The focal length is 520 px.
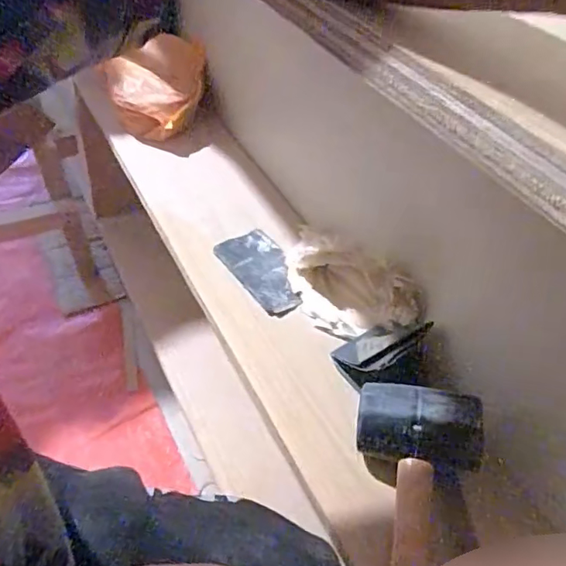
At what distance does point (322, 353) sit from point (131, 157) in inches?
15.25

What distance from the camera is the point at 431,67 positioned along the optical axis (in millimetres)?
188

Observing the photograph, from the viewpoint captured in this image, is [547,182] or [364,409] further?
[364,409]

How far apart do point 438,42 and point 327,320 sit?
348mm

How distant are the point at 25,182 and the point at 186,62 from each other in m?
0.747

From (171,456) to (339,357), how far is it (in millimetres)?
533

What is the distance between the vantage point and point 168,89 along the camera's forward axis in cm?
69.8

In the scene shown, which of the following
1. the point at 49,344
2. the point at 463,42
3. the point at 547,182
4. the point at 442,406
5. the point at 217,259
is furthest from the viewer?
the point at 49,344

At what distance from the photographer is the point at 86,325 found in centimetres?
101.5

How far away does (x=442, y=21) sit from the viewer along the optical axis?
0.675 feet

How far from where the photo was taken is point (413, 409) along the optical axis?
0.403 metres

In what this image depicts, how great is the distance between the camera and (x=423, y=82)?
0.632 ft

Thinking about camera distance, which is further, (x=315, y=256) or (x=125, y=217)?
(x=125, y=217)

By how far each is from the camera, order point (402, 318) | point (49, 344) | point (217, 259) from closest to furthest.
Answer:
point (402, 318)
point (217, 259)
point (49, 344)

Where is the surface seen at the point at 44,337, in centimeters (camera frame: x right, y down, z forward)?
(-46.8, 10.8, 99.4)

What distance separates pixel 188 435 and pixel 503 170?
2.714 feet

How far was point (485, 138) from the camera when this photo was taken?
0.578ft

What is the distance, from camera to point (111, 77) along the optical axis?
2.216 ft

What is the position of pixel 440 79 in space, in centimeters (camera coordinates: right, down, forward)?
(5.6, -7.3, 18.5)

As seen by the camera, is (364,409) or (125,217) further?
(125,217)

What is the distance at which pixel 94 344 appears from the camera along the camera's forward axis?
3.271ft

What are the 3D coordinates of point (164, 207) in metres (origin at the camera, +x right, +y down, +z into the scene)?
(-0.148, -0.095, 0.635)

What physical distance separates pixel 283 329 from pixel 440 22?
36.0cm
